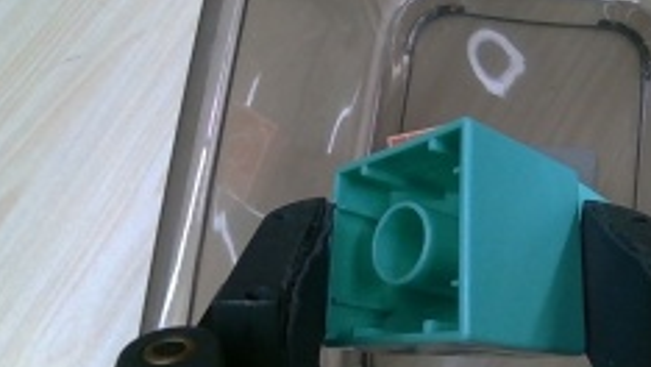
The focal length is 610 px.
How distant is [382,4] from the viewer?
269mm

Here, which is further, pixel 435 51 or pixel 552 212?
pixel 435 51

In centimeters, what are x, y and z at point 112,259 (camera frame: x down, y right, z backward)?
(3.3, -9.0, -27.2)

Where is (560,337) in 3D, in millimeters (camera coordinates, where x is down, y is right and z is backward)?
(25, 37, -91)

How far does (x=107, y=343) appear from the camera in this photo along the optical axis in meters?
0.264

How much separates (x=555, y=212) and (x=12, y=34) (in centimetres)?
28.7

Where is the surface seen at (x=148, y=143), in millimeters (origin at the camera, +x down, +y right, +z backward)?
(-17, -77, -281)

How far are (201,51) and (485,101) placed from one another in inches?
5.87

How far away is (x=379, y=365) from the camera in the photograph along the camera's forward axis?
239 millimetres

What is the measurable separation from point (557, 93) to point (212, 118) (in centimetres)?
16.9

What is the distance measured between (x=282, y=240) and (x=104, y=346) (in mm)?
202

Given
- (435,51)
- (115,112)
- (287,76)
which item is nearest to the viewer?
(287,76)

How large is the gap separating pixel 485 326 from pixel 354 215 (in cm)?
3.6

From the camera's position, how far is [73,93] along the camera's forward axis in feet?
0.963

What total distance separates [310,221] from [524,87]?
18.4cm

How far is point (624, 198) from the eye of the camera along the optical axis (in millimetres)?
233

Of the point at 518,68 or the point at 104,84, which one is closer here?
the point at 518,68

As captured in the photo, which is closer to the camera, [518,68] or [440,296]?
[440,296]

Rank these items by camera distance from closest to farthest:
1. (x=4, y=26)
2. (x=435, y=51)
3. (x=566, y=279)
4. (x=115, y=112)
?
(x=566, y=279) → (x=435, y=51) → (x=115, y=112) → (x=4, y=26)

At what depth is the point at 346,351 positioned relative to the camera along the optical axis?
0.243 meters

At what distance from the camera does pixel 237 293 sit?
77 millimetres

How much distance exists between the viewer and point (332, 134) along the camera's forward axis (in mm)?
261

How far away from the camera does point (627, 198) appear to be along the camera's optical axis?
0.765ft
